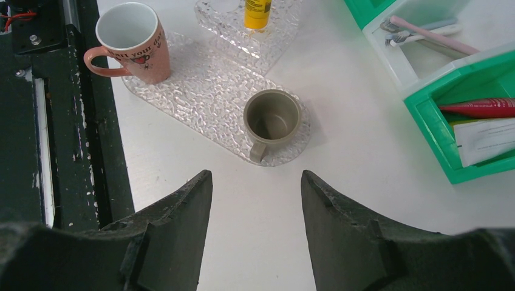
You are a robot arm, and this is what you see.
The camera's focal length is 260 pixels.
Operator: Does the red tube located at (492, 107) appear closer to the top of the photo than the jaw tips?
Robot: yes
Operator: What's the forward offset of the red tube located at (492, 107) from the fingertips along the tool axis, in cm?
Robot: 16.1 centimetres
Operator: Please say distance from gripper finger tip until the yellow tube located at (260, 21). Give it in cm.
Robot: 22.3 centimetres
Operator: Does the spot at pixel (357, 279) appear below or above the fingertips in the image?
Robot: below
